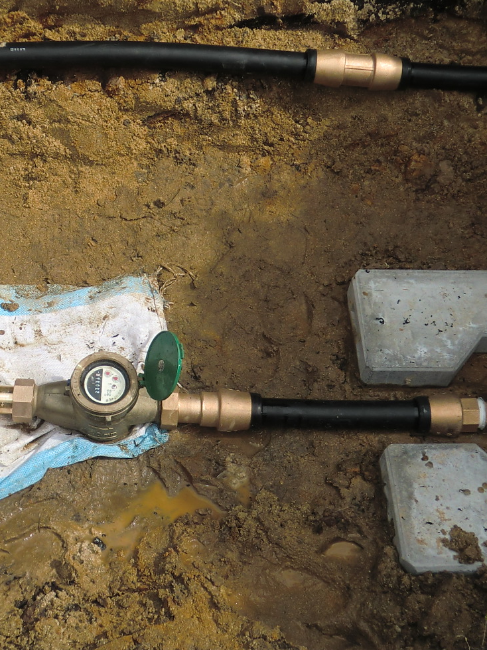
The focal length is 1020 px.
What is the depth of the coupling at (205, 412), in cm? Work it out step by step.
Opposite edges: (160, 407), (252, 411)
True span ≈ 15.1 cm
Apparent span = √((252 - 160)² + (411 - 407)²) = 92 px
Depth = focal length × true span / apparent span = 1020 × 15.1 / 92 = 167.4 cm
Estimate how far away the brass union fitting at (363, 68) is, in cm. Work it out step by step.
Opposite edges: (315, 67), (401, 74)
True span ≈ 17.0 cm
Apparent span = √((401 - 315)² + (74 - 67)²) = 86 px
Depth = focal length × true span / apparent span = 1020 × 17.0 / 86 = 201.6 cm
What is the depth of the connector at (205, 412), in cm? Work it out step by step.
Opposite edges: (160, 406), (252, 411)
True span ≈ 15.2 cm
Apparent span = √((252 - 160)² + (411 - 406)²) = 92 px
Depth = focal length × true span / apparent span = 1020 × 15.2 / 92 = 168.5 cm
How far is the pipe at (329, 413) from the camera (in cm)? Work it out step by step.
Opposite edges: (251, 411), (430, 415)
True span ≈ 29.4 cm
Apparent span = √((430 - 251)² + (415 - 411)²) = 179 px
Depth = focal length × true span / apparent span = 1020 × 29.4 / 179 = 167.5 cm
